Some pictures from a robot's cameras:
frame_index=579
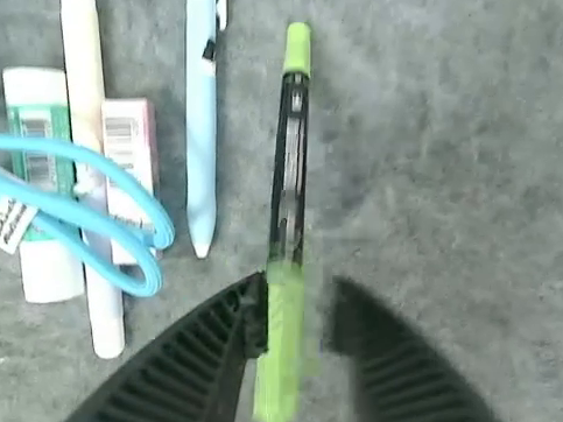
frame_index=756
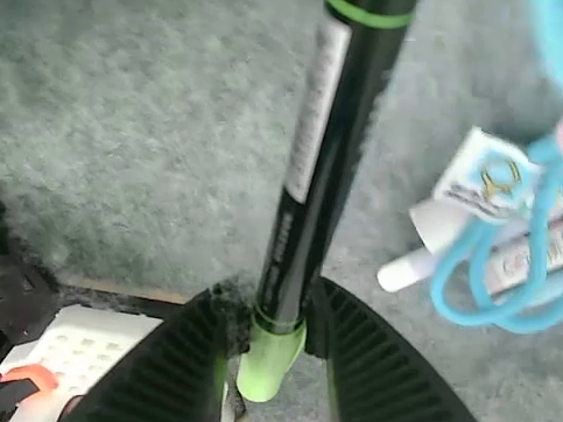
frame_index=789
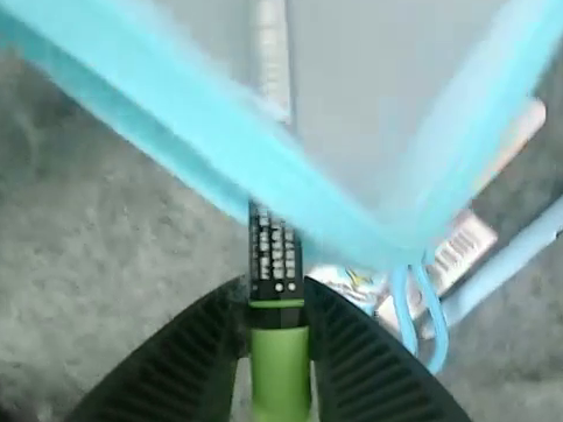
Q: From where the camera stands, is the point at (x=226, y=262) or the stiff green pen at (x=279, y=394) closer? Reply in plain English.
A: In the depth comparison of the point at (x=226, y=262) and the stiff green pen at (x=279, y=394), the closer one is the stiff green pen at (x=279, y=394).
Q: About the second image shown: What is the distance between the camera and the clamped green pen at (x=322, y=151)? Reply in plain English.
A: The camera sees the clamped green pen at (x=322, y=151) at a depth of 3.4 in.
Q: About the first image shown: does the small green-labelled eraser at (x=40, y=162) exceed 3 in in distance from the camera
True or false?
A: true
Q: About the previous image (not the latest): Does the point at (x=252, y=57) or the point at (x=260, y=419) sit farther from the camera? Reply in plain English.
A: From the camera's viewpoint, the farther of the point at (x=252, y=57) and the point at (x=260, y=419) is the point at (x=260, y=419).
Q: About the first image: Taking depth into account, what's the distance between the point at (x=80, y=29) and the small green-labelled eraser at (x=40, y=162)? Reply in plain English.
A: As the crow flies, the point at (x=80, y=29) to the small green-labelled eraser at (x=40, y=162) is 1.9 in.
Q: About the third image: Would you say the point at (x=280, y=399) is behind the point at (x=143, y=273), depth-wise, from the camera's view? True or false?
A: false
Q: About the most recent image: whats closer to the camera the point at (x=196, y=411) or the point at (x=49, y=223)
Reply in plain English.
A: The point at (x=196, y=411) and the point at (x=49, y=223) differ in depth, and the closer of them is the point at (x=196, y=411).
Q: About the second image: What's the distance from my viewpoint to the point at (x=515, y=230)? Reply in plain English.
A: From where the picture was taken, the point at (x=515, y=230) is about 7.7 in away.
